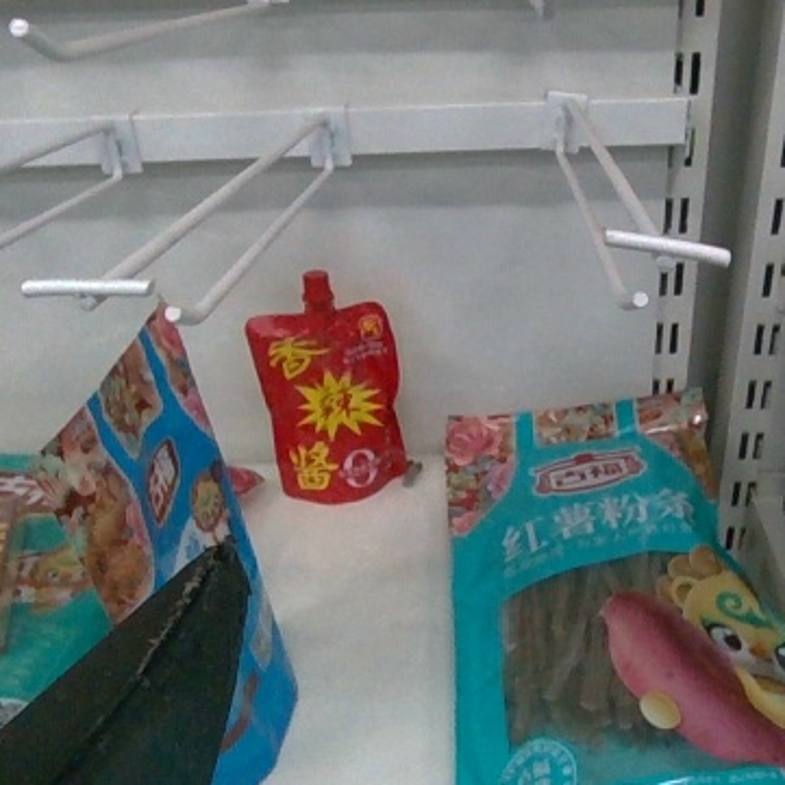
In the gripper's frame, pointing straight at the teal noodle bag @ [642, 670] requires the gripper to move down.
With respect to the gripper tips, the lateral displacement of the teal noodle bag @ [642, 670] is 5.7 centimeters right.
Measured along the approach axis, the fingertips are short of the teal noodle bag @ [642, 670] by 23.3 centimeters.
